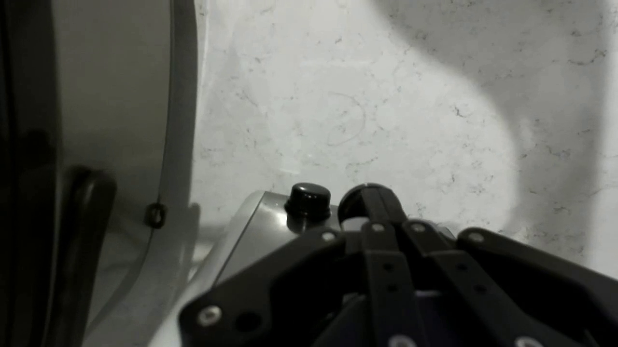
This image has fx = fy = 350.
Input: What depth does the camera see pixel (297, 40) at?
A: 149 mm B: 244 mm C: 659 mm D: 401 mm
Output: B
Input: Work out how far pixel (367, 71) is from the camera's viewpoint.
A: 248 mm B: 164 mm
Output: A
Input: From the camera, how far is pixel (596, 185)?
A: 262 mm B: 402 mm
Output: A
Input: Tell me how much more distant pixel (260, 215) is than pixel (49, 115).
A: 81 mm B: 48 mm
Output: A
Input: Assess if pixel (287, 215) is at a larger distance from the camera than pixel (521, 122).
A: Yes B: No
Output: B
Input: Pixel (260, 215) is how far from pixel (287, 215)?
A: 17 mm B: 37 mm
Output: A
Input: Between pixel (521, 122) and pixel (49, 115), what's the distance?
A: 778 mm B: 273 mm C: 461 mm
Output: B
